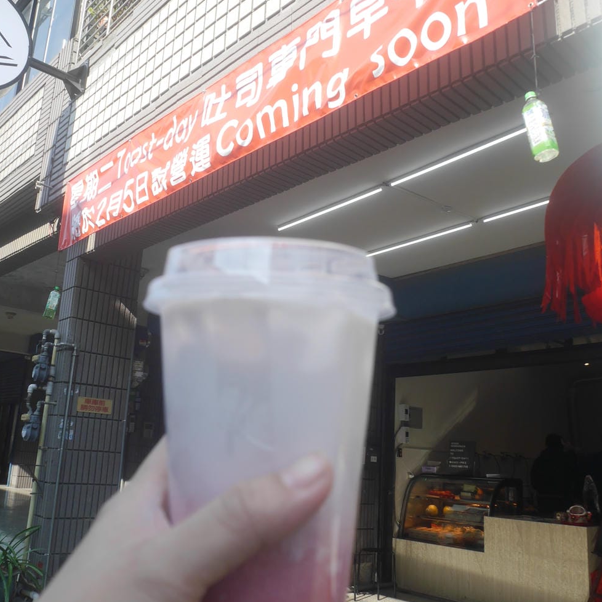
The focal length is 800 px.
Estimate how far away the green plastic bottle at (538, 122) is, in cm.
230.0
